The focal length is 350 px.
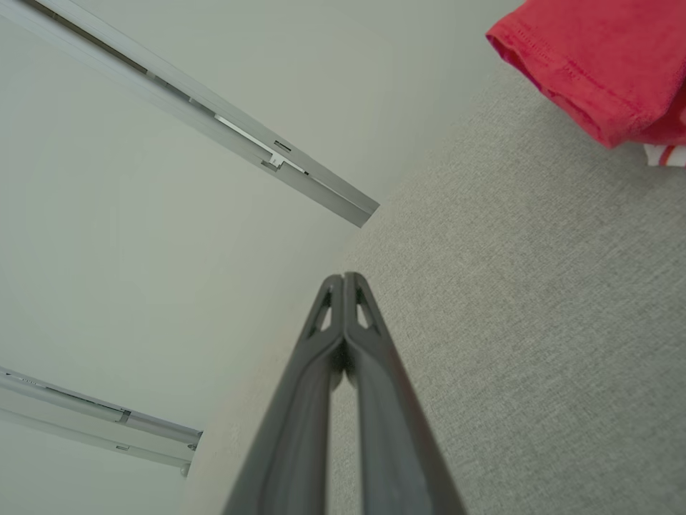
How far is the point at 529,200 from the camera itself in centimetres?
23.5

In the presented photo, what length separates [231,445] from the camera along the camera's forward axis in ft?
1.57

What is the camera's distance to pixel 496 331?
209 mm

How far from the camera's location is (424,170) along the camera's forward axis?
398mm

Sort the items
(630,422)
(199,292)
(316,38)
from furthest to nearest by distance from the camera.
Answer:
1. (199,292)
2. (316,38)
3. (630,422)

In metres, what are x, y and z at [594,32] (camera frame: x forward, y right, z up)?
(0.167, 0.122, 0.109)

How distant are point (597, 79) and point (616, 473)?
170 millimetres

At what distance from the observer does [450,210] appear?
304 mm

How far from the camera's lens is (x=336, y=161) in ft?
2.39

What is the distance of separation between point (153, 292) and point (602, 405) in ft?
3.19

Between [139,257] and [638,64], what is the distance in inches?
37.06

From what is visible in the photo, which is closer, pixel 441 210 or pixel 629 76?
pixel 629 76

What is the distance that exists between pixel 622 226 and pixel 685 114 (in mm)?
55

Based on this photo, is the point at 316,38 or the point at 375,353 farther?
the point at 316,38

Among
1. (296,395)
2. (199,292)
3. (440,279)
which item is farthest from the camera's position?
(199,292)

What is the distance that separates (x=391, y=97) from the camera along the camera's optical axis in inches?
26.14

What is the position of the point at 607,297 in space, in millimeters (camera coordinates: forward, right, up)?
(168, 126, -19)

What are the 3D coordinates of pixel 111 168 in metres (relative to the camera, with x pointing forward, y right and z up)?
(0.723, -0.490, 0.189)

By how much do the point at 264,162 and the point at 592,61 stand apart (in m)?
0.64

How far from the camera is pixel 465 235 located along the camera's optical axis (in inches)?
10.69

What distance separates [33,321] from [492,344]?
1.22 m

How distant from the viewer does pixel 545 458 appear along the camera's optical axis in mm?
160

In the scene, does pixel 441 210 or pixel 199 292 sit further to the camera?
pixel 199 292
